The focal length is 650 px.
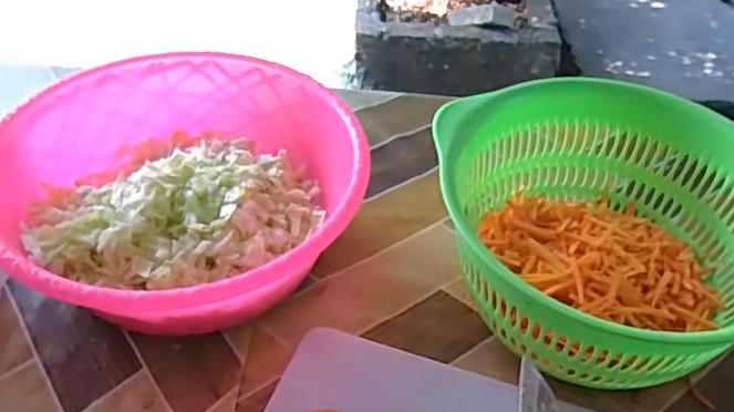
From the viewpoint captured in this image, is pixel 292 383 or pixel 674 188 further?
pixel 674 188

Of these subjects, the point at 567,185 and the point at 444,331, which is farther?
the point at 567,185

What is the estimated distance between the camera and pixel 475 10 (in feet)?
7.276

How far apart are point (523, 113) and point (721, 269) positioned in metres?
0.175

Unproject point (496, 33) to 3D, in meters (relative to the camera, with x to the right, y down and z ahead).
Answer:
(0.420, -0.555, 2.117)

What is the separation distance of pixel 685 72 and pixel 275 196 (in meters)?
2.255

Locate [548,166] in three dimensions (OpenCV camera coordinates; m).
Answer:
(0.141, -0.030, 0.500)

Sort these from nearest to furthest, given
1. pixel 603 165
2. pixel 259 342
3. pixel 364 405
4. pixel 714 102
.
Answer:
pixel 364 405 → pixel 259 342 → pixel 603 165 → pixel 714 102

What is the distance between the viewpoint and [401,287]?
481mm

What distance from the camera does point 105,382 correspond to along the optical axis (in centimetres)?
41.6

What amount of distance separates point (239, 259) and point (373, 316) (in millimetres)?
103

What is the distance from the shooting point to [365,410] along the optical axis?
0.399 meters

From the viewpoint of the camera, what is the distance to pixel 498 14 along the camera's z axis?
2182 mm

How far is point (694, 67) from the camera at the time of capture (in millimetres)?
2338

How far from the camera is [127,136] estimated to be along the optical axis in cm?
53.6

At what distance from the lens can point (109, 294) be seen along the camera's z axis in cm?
35.8

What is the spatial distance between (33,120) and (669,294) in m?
0.452

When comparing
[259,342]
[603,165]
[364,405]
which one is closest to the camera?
[364,405]

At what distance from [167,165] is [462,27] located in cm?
182.4

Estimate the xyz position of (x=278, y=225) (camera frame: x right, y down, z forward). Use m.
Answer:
(-0.062, 0.014, 0.468)

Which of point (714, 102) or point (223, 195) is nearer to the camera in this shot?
point (223, 195)

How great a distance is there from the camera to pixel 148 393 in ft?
1.352

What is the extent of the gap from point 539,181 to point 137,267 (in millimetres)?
298
